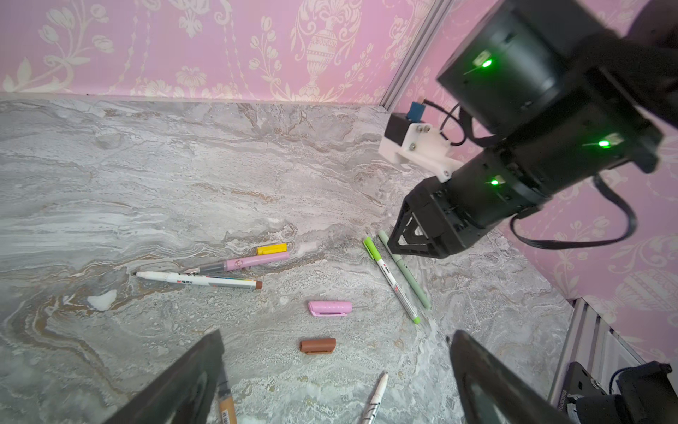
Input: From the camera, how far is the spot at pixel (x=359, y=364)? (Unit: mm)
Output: about 289 mm
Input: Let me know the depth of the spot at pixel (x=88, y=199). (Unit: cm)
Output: about 28.3 cm
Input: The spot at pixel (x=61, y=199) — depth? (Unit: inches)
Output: about 10.7 in
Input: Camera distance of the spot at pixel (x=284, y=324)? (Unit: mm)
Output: about 284 mm
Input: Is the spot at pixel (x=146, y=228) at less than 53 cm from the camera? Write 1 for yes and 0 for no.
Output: 1
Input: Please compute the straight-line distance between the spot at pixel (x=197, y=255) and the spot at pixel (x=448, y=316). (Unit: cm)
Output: about 37.8 cm
